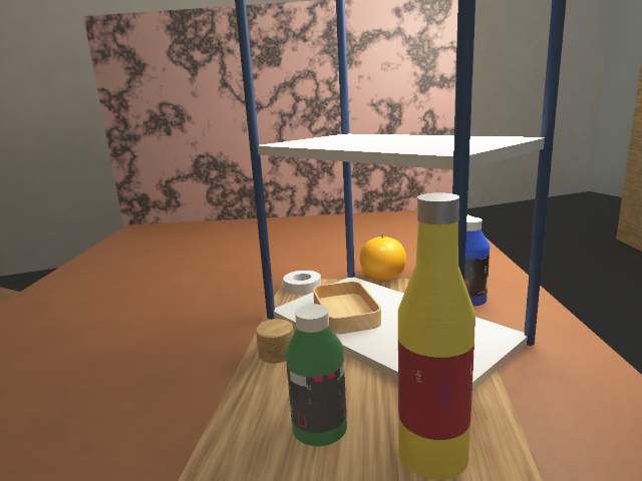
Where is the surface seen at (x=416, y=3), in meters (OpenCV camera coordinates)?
(0.232, -0.575, 1.099)

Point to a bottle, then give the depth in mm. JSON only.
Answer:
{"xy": [435, 348], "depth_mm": 338}

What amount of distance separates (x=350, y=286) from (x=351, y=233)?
9.7 cm

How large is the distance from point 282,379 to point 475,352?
0.228 metres

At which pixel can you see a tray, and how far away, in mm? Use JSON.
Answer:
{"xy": [348, 305], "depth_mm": 666}

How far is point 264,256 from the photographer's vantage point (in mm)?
640

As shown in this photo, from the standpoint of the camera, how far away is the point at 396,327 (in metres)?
0.600

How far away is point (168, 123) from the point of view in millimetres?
1193

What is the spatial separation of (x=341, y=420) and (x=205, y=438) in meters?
0.133

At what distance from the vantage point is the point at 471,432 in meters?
0.423

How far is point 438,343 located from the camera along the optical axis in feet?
1.103

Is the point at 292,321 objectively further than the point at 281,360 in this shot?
Yes

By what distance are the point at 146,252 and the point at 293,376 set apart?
72.5 centimetres

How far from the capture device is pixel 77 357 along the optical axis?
0.596 meters

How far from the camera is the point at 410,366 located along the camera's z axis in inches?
13.95

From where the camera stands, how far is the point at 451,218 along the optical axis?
325mm

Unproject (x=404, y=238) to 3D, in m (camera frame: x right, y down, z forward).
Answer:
(0.186, -0.003, 1.006)

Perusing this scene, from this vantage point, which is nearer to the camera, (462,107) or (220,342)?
(462,107)

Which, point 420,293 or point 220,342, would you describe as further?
point 220,342

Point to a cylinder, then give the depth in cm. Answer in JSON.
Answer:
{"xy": [273, 340], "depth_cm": 54.4}
